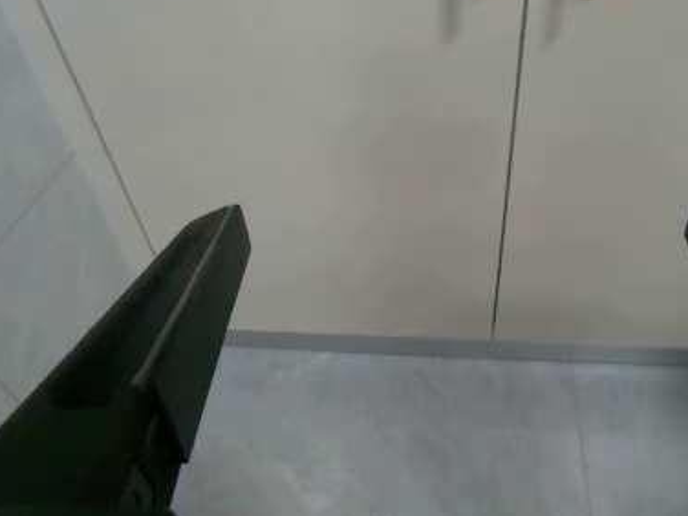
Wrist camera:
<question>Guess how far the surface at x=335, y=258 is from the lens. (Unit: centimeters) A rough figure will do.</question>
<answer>The camera sees the surface at x=335, y=258 at a depth of 70 centimeters.</answer>
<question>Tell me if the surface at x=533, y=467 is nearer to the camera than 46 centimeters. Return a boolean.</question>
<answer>false</answer>
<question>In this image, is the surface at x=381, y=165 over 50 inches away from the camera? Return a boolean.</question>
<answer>false</answer>
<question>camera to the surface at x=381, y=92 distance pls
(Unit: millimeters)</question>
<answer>The distance from the camera to the surface at x=381, y=92 is 543 millimeters.</answer>
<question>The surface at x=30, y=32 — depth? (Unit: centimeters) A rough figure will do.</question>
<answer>Relative to the camera, the surface at x=30, y=32 sits at a depth of 56 centimeters.</answer>
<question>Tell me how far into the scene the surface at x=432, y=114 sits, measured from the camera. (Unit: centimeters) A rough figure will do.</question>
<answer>The range from the camera to the surface at x=432, y=114 is 55 centimeters.</answer>
